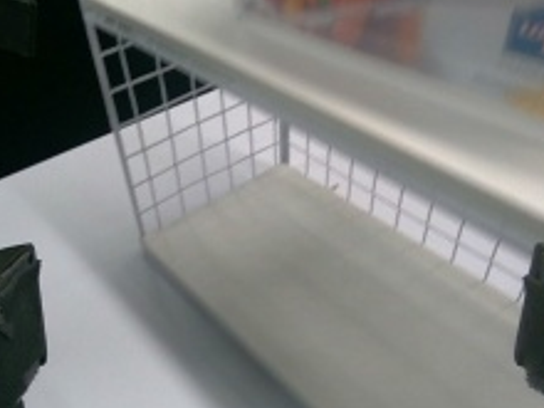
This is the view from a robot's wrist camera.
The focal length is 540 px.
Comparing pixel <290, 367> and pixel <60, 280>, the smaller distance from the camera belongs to pixel <290, 367>.
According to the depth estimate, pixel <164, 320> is 37.7 cm from the camera.
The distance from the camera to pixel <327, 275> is 38.7 cm.
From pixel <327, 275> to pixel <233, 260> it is 7.1 cm.
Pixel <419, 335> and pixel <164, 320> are 17.3 cm apart.
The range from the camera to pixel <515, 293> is 37.6 cm.
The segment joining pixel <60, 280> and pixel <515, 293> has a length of 33.5 cm.
